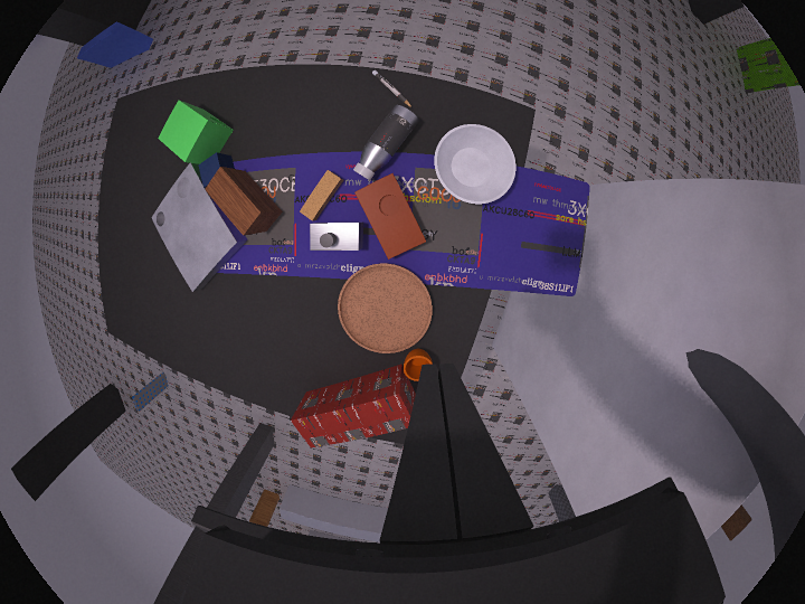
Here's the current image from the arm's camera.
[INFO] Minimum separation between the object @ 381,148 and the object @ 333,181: 2.3 centimetres
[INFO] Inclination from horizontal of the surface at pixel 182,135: 0°
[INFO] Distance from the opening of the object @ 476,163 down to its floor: 3.4 centimetres
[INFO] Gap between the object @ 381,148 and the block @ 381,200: 0.6 centimetres
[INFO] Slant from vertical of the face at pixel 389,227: 90°
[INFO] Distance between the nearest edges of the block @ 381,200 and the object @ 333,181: 3.2 centimetres
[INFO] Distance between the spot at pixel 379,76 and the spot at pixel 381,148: 14.0 centimetres
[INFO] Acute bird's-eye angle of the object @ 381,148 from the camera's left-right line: 55°
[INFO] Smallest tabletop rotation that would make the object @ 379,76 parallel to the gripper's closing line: 51°
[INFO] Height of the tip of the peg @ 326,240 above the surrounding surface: 1.9 centimetres
